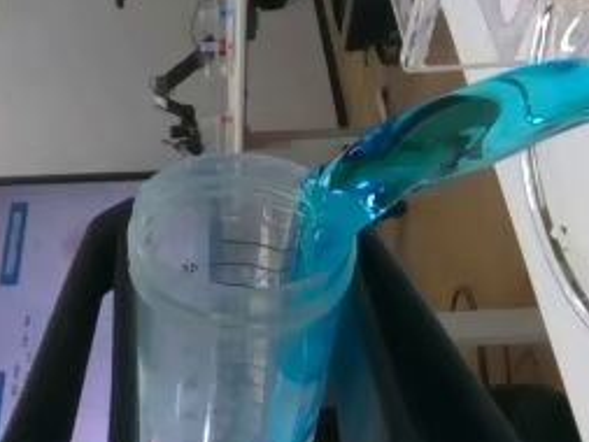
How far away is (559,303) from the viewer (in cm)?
35.1

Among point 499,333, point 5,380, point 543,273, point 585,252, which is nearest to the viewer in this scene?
point 585,252

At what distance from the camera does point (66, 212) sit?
3.317 meters

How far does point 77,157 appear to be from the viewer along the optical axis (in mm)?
4074

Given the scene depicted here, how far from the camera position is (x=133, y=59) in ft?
14.745

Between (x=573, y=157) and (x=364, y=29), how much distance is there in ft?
8.942

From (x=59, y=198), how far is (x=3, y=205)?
258 millimetres

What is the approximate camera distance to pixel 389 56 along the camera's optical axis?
3162mm

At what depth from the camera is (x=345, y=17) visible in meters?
2.943

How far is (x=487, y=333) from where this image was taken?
5.520 feet

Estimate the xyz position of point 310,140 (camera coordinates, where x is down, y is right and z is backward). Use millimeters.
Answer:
(-334, 54, -3246)

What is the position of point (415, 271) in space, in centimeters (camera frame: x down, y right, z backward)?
(20.0, 45.6, -305.1)

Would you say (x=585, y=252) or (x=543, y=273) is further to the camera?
(x=543, y=273)

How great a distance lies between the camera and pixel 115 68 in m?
4.453

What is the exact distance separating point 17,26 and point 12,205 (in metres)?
1.827

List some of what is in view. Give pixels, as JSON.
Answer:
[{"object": "tube", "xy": [226, 380]}]

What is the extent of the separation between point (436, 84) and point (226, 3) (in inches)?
30.45

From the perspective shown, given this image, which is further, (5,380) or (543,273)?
(5,380)
